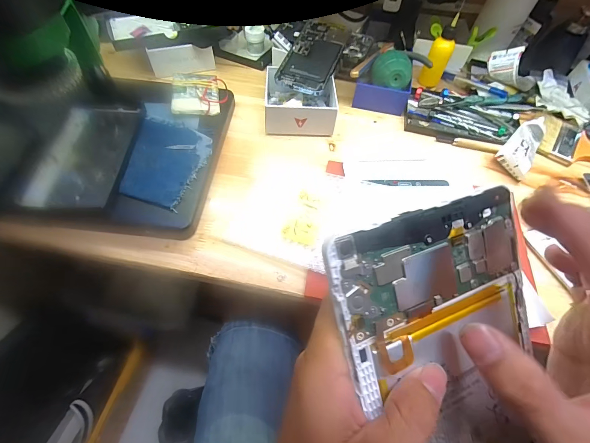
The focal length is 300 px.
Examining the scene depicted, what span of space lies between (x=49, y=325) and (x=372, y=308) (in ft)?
2.905

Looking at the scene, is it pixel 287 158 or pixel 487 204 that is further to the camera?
pixel 287 158

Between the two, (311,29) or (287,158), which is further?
(311,29)

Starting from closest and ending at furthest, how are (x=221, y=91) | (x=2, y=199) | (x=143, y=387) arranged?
(x=2, y=199)
(x=221, y=91)
(x=143, y=387)

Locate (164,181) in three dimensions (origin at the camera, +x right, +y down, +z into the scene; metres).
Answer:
(-0.152, -0.047, 0.347)

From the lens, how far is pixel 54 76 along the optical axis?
0.244 m

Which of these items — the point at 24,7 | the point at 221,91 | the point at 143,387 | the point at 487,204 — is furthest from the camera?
the point at 143,387

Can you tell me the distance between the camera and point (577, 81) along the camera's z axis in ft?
1.637

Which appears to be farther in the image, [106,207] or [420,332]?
[106,207]

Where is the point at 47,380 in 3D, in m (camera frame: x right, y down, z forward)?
(-0.595, 0.381, 0.715)

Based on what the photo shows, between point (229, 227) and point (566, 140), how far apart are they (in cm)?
50.5

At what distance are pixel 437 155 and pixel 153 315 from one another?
778mm

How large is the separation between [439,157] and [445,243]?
311 mm

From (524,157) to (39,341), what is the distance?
104.8 cm

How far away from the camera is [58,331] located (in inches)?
29.08

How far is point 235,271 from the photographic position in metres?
0.321

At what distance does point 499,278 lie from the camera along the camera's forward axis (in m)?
0.173

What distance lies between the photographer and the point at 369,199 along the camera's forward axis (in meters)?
0.355

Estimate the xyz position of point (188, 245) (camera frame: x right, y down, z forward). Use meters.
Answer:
(-0.121, 0.027, 0.336)

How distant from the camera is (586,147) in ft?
1.424

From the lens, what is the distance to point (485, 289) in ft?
0.562

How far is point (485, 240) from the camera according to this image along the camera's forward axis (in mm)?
167

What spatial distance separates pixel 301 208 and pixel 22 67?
26.5 centimetres
